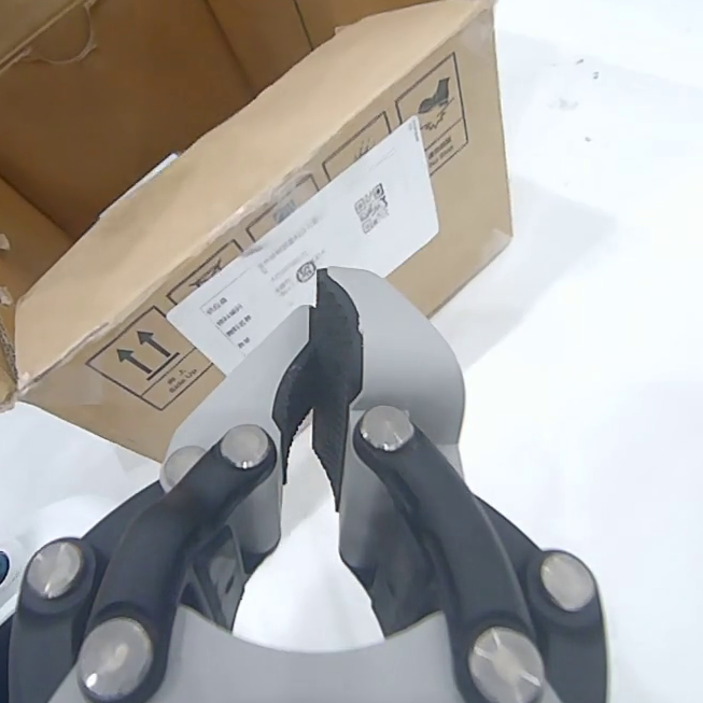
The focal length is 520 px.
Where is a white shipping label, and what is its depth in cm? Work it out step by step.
Location: (378, 212)
Endpoints: (203, 352), (427, 173)
Size in the image = √((427 − 203)² + (352 − 173)²) = 287 px
Physical size ≈ 12.6 cm
Depth = focal length × physical size / size in the image = 520 × 12.6 / 287 = 22.8 cm
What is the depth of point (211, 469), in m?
0.08
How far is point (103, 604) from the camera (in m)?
0.06
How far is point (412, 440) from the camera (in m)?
0.09
